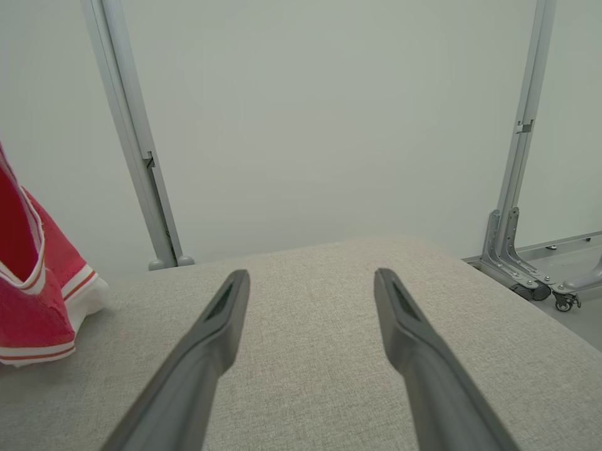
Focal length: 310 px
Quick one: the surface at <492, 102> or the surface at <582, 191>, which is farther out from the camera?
surface at <582, 191>
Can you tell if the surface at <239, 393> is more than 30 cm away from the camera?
No
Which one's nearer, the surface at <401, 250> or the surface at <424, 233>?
surface at <401, 250>
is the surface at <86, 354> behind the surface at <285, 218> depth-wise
No
